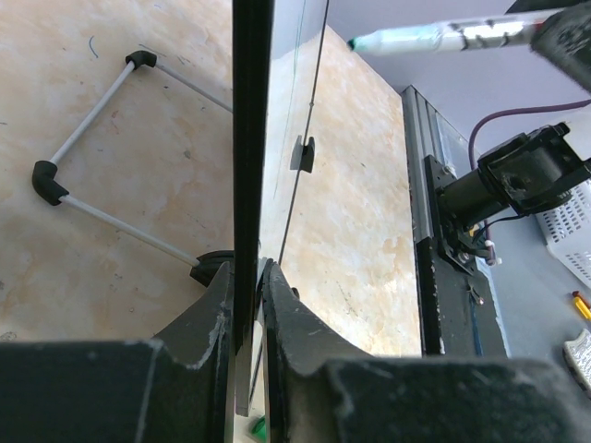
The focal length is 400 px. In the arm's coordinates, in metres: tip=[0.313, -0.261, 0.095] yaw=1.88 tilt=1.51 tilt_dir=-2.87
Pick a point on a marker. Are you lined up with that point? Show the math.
Marker: at (486, 32)
Where the gripper would land if lowered straight down: (161, 341)
Error right in the image ~ 0.037 m
Error up in the image ~ 0.059 m
Image right, in the arm's axes = (cos(yaw), sin(yaw)) = (cos(1.88), sin(1.88)) = (-0.304, 0.953)
Image up, in the arm's axes = (-sin(yaw), cos(yaw)) = (-0.953, -0.304)
Move = error right * image right + error up * image up = 0.037 * (-0.304, 0.953) + 0.059 * (-0.953, -0.304) = (-0.067, 0.017) m
Target = tip + move = (0.313, -0.261) + (-0.067, 0.017) = (0.246, -0.244) m
Distance to move = sqrt((-0.067)**2 + 0.017**2) = 0.069 m
Lined up (within 0.02 m)? 0.069 >= 0.02, so no
